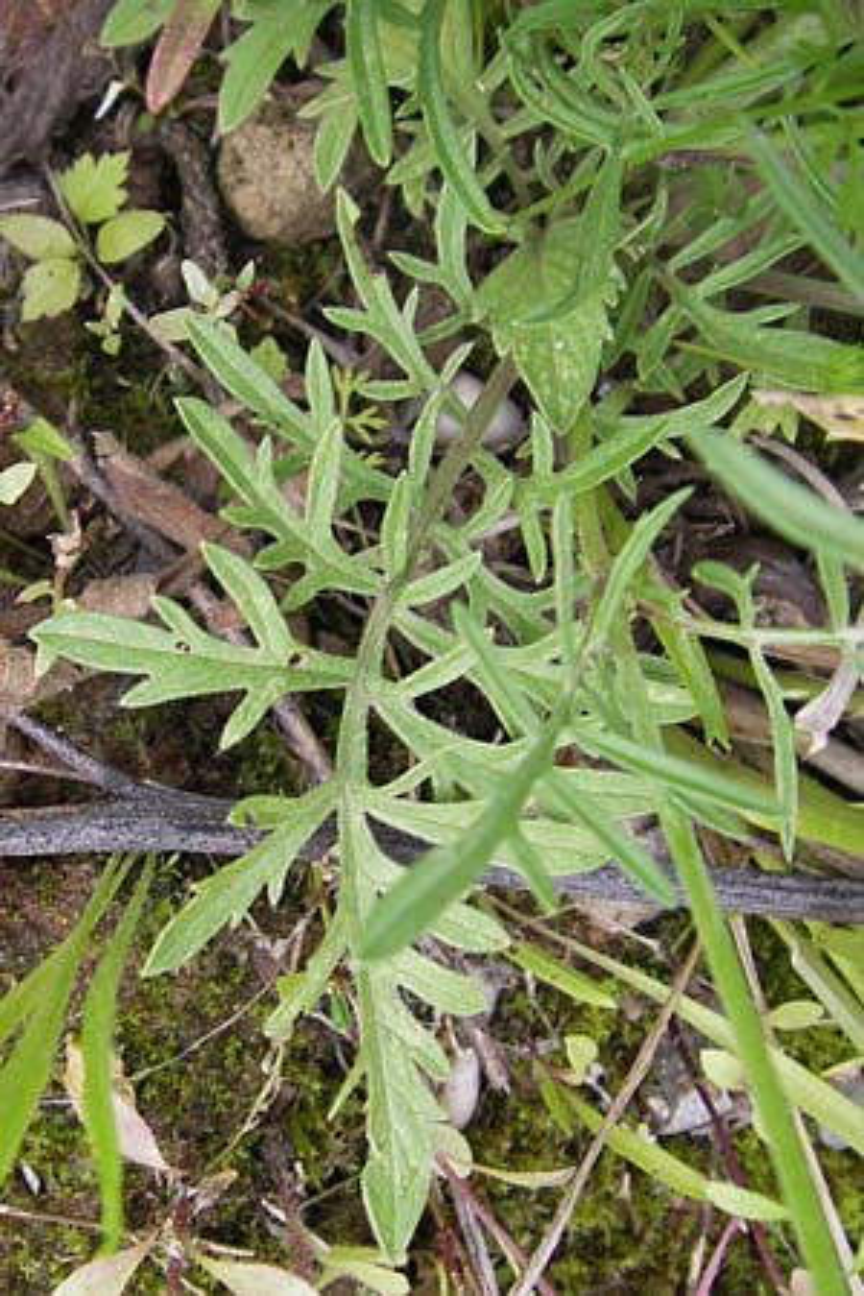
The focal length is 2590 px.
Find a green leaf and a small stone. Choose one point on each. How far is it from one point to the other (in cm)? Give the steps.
Green leaf: at (105, 1064), depth ~ 34.4 cm
Small stone: at (275, 180), depth ~ 45.4 cm
Difference across the image ~ 13.8 cm
Depth difference = 45.4 - 34.4 = 11.0 cm
Distance = sqrt(difference across the image**2 + depth difference**2) = sqrt(13.8**2 + 11.0**2) = 17.6 cm
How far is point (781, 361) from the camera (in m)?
0.38
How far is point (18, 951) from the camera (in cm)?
43.5
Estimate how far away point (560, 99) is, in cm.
37.2
